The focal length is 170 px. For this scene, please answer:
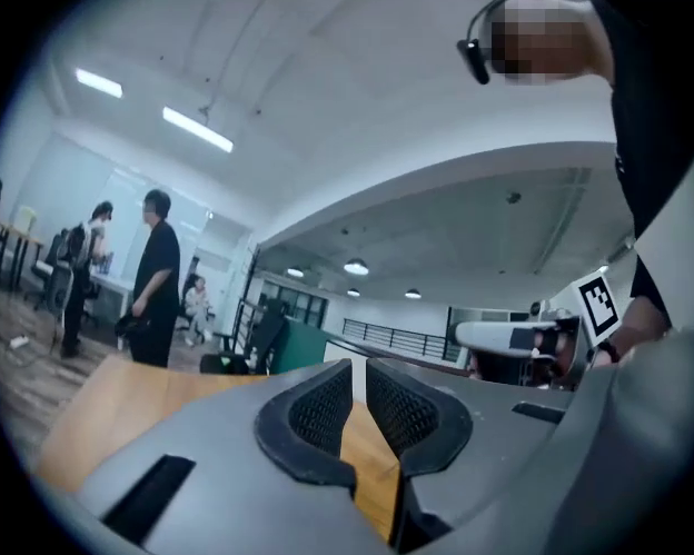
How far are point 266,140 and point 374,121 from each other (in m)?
2.003

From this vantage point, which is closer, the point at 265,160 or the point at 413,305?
the point at 265,160

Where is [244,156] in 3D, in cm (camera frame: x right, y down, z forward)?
(-213.4, -247.4, 273.8)

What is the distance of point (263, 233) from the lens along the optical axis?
3.321m

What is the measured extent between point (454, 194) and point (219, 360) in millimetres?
3796

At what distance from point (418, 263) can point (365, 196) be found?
4184mm

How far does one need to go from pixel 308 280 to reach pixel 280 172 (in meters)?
4.003

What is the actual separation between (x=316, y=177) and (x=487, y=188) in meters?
2.664

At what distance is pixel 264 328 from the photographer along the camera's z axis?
1.523 meters

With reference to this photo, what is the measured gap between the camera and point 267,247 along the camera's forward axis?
332.3cm

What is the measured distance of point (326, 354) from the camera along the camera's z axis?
3.094ft

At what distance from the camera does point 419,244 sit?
13.323ft

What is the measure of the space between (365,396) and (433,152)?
5.107ft

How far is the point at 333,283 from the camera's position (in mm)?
6420

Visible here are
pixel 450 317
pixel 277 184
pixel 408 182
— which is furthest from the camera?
pixel 450 317

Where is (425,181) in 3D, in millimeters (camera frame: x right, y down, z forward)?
(572, -712, 1072)

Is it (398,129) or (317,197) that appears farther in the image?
(317,197)

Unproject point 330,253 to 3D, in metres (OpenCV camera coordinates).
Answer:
(-0.581, -0.881, 6.003)

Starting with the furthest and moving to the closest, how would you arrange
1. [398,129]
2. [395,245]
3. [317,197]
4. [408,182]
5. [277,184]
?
1. [395,245]
2. [277,184]
3. [317,197]
4. [398,129]
5. [408,182]

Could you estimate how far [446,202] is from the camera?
2572 mm

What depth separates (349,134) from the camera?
2.109 metres

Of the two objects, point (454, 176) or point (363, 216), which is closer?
point (454, 176)

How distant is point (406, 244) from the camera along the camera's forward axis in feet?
13.866
